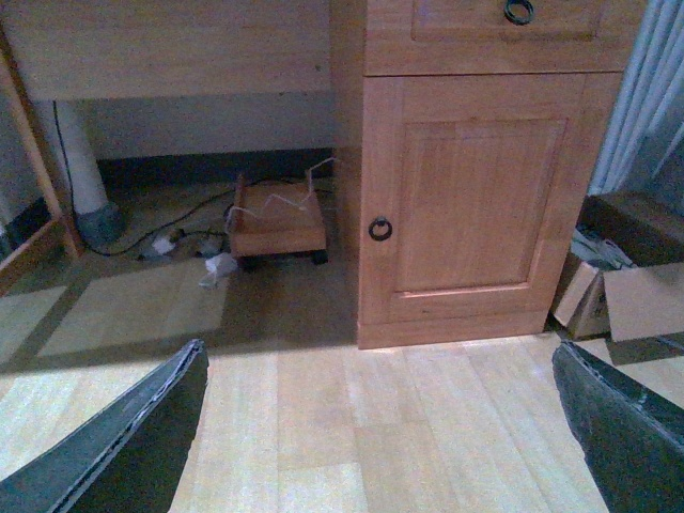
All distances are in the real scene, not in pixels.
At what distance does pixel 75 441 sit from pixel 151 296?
1.12 m

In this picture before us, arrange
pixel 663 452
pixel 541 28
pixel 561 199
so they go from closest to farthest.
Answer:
pixel 663 452, pixel 541 28, pixel 561 199

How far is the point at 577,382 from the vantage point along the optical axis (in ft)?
0.30

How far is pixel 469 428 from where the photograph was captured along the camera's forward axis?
2.395 feet

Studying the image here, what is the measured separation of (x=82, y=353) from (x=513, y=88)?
38.64 inches

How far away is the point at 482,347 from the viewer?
90.1 cm

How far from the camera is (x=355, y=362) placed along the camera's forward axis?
0.87 metres

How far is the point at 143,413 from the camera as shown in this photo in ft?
0.24

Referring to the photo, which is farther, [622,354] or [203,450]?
[622,354]

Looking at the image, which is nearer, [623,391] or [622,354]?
[623,391]

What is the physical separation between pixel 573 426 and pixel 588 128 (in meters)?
0.75

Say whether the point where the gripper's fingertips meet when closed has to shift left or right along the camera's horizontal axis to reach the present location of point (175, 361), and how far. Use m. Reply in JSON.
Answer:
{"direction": "left", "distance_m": 0.043}

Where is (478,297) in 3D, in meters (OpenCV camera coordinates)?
(0.264, 0.070, 0.826)

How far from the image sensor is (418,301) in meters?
0.81

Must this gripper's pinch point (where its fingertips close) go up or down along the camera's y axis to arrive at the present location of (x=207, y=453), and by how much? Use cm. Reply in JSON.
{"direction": "down", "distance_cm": 29.2}

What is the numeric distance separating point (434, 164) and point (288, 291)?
1.788ft

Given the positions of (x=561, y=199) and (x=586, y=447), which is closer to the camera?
(x=586, y=447)

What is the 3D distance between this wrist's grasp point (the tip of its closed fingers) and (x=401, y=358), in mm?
807

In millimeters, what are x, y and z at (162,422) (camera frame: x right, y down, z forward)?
(-34, 30, 79)

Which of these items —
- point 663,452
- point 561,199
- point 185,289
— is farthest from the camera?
point 185,289

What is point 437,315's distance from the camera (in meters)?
0.83

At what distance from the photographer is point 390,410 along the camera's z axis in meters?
0.77

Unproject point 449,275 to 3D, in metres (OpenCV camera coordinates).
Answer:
(0.201, 0.026, 0.802)

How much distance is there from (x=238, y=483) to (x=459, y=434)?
1.203 feet

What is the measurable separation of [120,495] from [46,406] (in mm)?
902

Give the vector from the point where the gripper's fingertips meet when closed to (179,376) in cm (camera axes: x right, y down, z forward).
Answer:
(-4.0, 0.0, -1.6)

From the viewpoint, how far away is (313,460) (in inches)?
26.83
